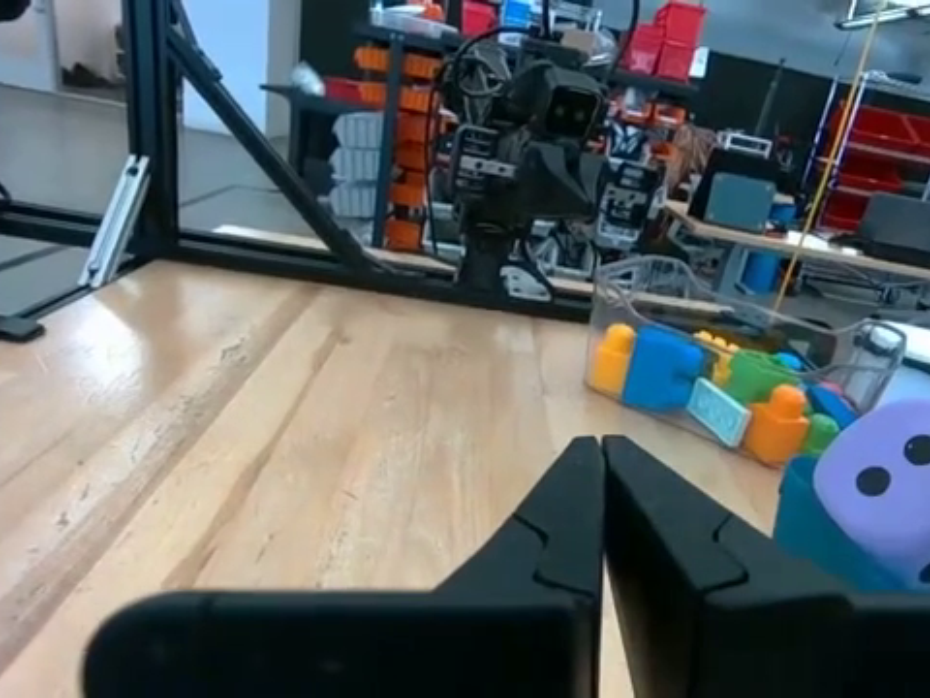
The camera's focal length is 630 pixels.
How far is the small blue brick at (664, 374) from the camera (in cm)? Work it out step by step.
Actual span ≈ 6.8 cm
Endpoints: (655, 410), (675, 335)
Span in pixels = √((675 − 655)² + (410 − 335)²) = 78 px
Distance = focal length × actual span ÷ span in pixels = 630 × 6.8 ÷ 78 = 54.9 cm
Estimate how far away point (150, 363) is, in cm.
46.9
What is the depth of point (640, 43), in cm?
216.8
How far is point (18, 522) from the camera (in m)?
0.304
